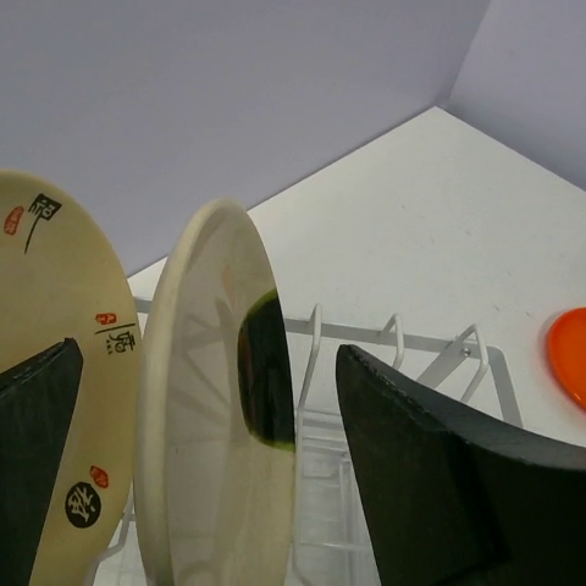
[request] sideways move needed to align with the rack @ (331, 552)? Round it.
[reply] Approximately 10 cm right.
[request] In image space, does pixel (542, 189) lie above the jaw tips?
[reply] Yes.
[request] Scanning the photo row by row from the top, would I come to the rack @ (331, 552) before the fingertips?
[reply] No.
